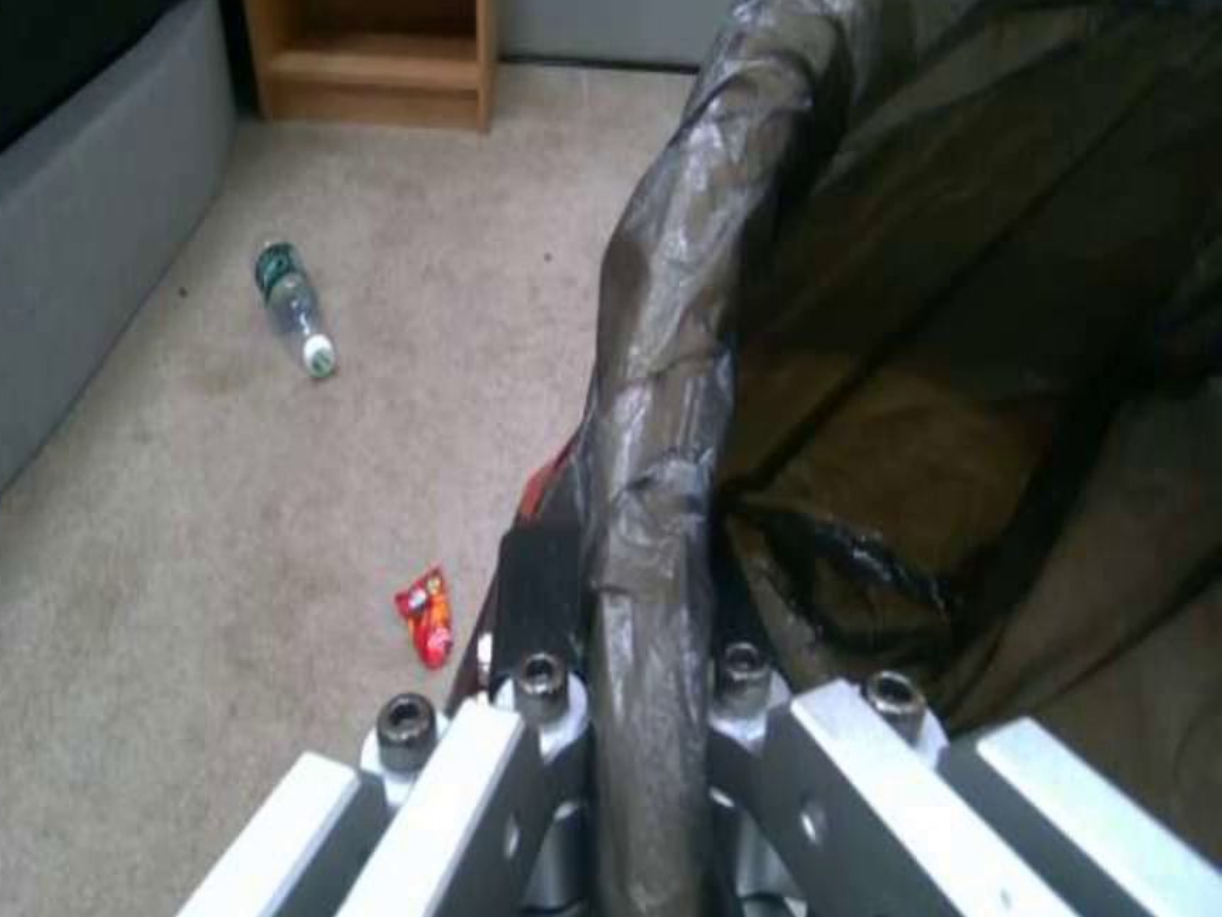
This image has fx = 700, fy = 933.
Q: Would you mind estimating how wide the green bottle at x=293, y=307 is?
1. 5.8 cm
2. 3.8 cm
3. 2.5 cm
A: 1
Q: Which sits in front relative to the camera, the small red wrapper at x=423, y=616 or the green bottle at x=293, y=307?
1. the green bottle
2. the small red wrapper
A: 2
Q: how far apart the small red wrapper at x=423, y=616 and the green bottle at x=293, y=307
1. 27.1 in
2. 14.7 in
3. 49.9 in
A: 2
